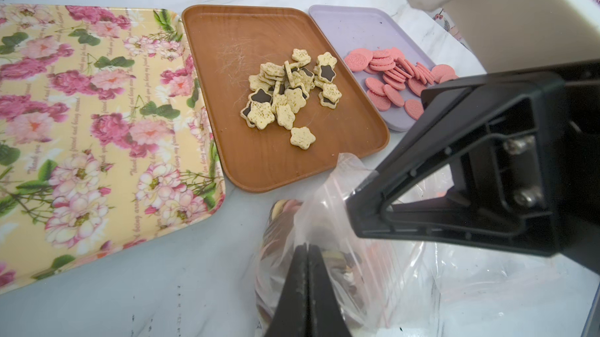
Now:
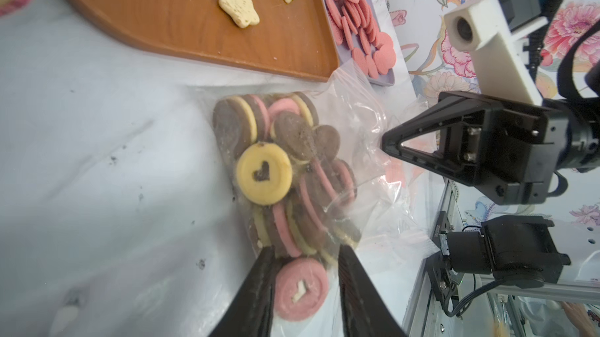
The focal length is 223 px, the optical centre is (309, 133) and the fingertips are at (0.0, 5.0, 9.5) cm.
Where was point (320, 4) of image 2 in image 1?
[359, 91]
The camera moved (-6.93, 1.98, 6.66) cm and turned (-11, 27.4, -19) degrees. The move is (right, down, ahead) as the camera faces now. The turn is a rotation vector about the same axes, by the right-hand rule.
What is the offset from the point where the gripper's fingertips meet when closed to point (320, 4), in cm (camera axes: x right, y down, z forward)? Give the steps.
Match in image 1: (359, 91)
Lens distortion: small
Without the rotation = (359, 91) rotated by (11, -27.4, 19) degrees = (271, 46)
Disparity in x = 271 − 320 = -49 px
Pixels from centre = 271 − 309 = -38 px
Depth = (focal length × move right − pixels from centre × move ahead) / disparity = (223 × (-6.93) − (-38) × 6.66) / (-49) = (-1545.39 − (-253.08)) / (-49) = -1292.31 / (-49) = 26.4 cm
Right of the camera ≈ 1.3 cm
Down from the camera ≈ -14.3 cm
Offset = (right, down, depth) − fingertips = (1.3, -14.3, 26.4) − (0.0, 5.0, 9.5) = (1.3, -19.3, 16.9) cm
Between the fingers? no
